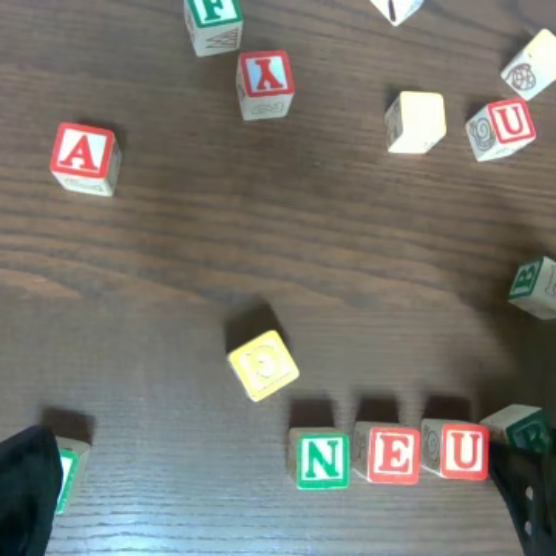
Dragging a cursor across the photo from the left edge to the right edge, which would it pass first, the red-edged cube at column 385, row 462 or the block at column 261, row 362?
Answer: The block.
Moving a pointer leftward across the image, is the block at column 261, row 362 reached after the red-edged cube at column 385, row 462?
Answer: Yes.
